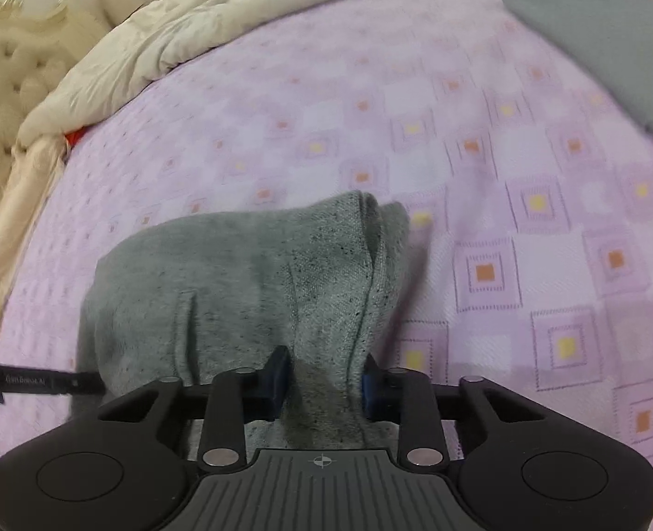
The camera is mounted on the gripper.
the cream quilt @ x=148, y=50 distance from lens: 57.8cm
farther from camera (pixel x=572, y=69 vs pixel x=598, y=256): pixel x=572, y=69
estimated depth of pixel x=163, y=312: 15.3cm
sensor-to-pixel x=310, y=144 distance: 24.2cm
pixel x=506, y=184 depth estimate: 15.6cm
